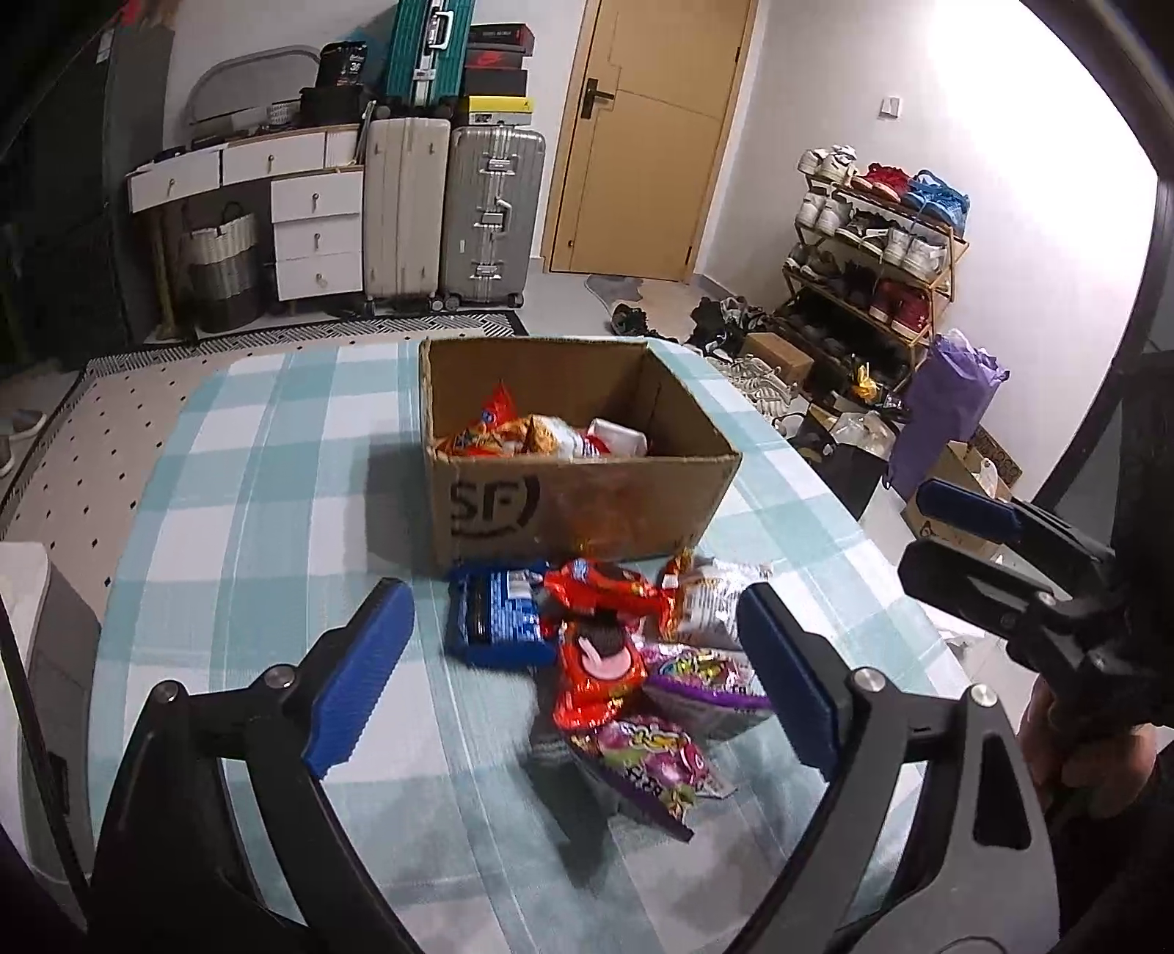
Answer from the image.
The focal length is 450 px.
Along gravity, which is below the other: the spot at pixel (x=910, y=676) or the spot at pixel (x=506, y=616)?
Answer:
the spot at pixel (x=910, y=676)
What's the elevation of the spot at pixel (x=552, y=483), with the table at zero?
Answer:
9.0 centimeters
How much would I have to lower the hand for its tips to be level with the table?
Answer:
15.7 centimeters
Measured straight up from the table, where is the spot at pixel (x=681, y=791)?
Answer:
6.5 centimeters
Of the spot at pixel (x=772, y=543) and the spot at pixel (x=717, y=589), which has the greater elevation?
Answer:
the spot at pixel (x=717, y=589)
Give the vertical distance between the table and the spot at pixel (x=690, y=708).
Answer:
4.6 centimeters
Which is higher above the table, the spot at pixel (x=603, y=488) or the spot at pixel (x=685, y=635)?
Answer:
the spot at pixel (x=603, y=488)
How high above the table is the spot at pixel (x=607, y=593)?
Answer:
5.1 centimeters
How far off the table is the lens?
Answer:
26.6 centimeters
